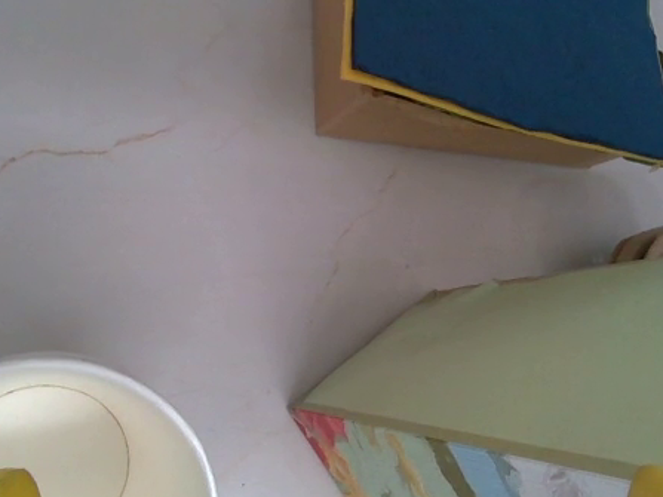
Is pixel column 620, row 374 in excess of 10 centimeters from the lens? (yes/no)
Yes
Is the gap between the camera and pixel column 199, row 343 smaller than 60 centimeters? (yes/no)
Yes
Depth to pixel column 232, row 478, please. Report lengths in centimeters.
About 26.8 centimeters
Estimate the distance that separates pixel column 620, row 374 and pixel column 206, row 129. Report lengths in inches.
About 8.3 inches
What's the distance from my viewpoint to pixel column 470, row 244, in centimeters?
About 34.8 centimeters
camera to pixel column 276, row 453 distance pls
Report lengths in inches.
About 11.0 inches
